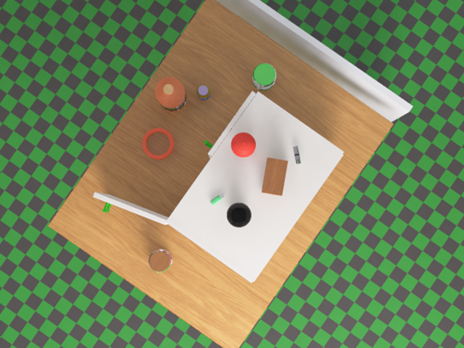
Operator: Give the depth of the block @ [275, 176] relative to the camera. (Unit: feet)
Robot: 11.7 feet
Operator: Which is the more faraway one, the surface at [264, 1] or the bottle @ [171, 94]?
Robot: The surface at [264, 1]
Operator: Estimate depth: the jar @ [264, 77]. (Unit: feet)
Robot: 12.9 feet
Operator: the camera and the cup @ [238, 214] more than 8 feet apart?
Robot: Yes
